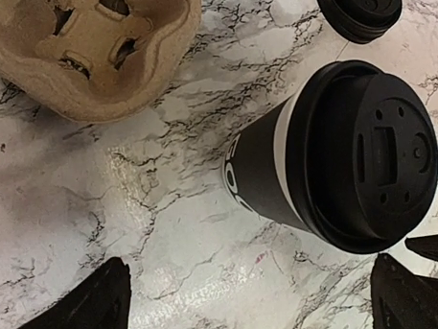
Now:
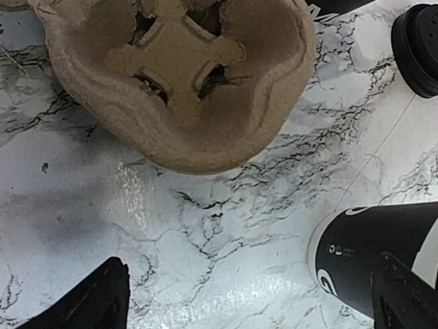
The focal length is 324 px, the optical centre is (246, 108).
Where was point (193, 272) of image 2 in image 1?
[137, 225]
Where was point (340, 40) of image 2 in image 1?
[258, 1]
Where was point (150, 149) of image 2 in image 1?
[63, 106]
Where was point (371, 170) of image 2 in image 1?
hidden
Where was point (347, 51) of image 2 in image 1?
[266, 9]
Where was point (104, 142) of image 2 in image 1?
[48, 118]
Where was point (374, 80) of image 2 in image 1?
[298, 32]
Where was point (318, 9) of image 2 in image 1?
out of view
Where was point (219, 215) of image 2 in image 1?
[154, 170]
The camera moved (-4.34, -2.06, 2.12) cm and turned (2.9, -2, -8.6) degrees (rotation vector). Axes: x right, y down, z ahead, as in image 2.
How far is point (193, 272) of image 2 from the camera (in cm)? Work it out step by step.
In image 1: (137, 225)
Lens distortion: too large to triangulate
Depth by eye ≈ 16.6 cm
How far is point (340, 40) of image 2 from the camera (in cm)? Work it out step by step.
In image 1: (258, 1)
Lens distortion: too large to triangulate
Depth by eye ≈ 24.8 cm
